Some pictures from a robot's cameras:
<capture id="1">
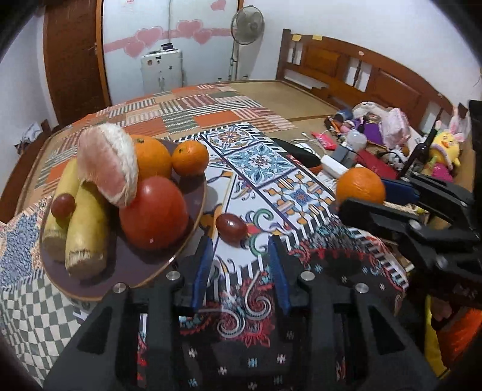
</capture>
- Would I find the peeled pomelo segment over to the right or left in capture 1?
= left
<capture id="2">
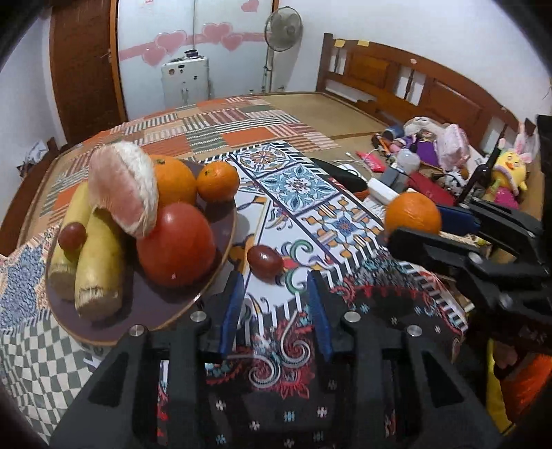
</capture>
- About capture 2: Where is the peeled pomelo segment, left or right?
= left
